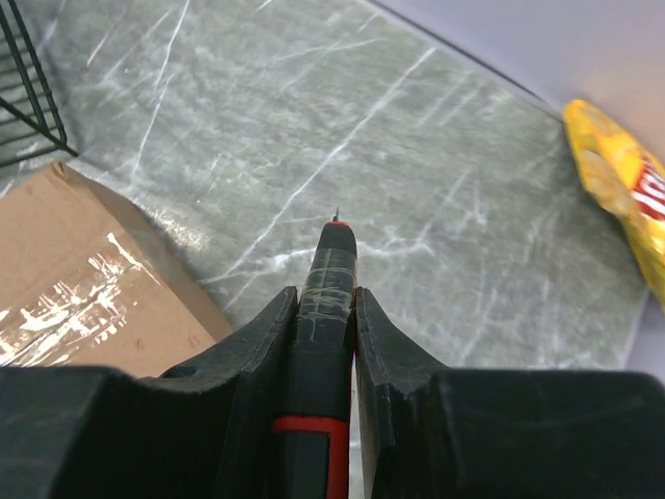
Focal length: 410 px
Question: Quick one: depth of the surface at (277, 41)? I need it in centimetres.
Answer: 39.4 cm.

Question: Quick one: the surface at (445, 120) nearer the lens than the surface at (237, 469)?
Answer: No

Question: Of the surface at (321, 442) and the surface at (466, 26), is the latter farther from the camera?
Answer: Yes

